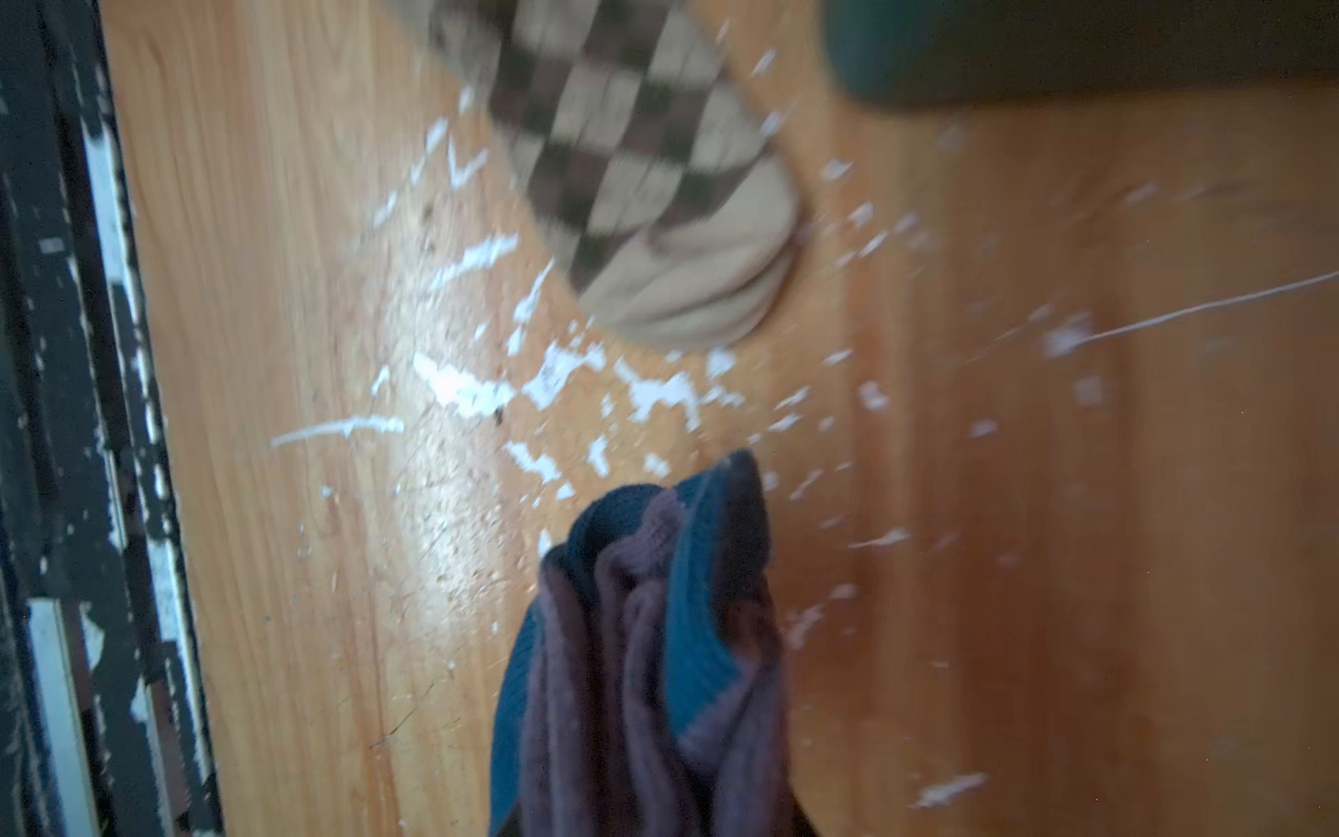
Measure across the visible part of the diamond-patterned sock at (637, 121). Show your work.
Actual size ≈ 7.7 cm
Endpoints: (525, 193), (721, 69)
Size in the image = √((721 - 525)² + (193 - 69)²) = 232 px
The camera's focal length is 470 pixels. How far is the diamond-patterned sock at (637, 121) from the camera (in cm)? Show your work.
Distance from the camera = focal length × actual size / size in the image = 470 × 7.7 / 232 = 15.6 cm
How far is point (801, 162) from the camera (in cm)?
17.4
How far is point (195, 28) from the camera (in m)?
0.166
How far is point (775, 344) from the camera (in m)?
0.178
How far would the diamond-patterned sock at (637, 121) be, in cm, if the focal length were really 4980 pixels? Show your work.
Distance from the camera = focal length × actual size / size in the image = 4980 × 7.7 / 232 = 165.3 cm
